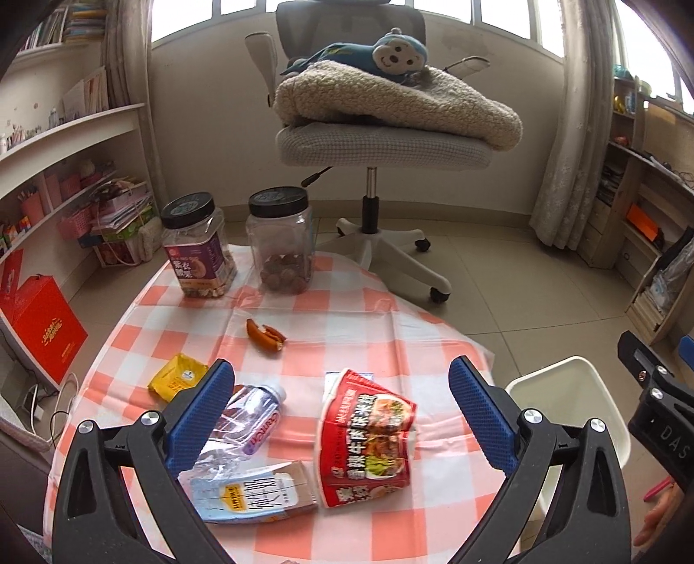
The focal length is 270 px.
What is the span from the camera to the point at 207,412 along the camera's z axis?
0.269 feet

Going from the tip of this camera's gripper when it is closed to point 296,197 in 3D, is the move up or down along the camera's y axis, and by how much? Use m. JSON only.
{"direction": "up", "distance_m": 0.166}

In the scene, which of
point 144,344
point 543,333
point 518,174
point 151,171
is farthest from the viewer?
point 518,174

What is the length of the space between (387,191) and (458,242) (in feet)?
1.35

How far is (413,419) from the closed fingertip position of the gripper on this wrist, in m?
0.14

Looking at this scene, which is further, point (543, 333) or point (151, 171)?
point (151, 171)

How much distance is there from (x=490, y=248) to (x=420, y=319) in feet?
3.01

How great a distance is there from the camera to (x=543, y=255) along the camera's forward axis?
41.69 inches

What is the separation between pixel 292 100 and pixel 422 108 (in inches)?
9.26

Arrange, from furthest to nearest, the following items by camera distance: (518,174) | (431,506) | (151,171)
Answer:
(518,174) → (151,171) → (431,506)

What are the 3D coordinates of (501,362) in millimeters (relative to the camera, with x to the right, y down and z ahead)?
(441, 205, 624)

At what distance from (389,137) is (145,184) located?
1227mm

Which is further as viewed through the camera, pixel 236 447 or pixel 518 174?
pixel 518 174

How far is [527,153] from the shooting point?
3.336ft

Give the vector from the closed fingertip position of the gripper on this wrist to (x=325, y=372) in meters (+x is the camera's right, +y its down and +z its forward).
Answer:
(-0.021, 0.072, 0.198)

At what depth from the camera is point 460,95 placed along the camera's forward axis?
1.286 ft

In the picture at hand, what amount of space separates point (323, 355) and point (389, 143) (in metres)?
0.36

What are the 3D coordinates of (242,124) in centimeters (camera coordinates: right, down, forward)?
(-44.4, -73.1, 97.7)

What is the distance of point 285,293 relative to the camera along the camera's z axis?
0.44m

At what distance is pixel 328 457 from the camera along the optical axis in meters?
0.20

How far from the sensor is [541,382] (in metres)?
0.31

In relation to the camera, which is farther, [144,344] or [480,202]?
[480,202]

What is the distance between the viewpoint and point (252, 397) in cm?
24.8

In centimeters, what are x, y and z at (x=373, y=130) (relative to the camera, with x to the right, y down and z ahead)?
(5.6, -28.0, 41.6)

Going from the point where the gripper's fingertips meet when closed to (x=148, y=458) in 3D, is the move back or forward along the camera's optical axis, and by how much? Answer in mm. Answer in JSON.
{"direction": "back", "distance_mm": 84}

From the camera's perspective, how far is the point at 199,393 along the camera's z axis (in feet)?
0.27

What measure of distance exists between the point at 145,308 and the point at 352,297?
0.40 meters
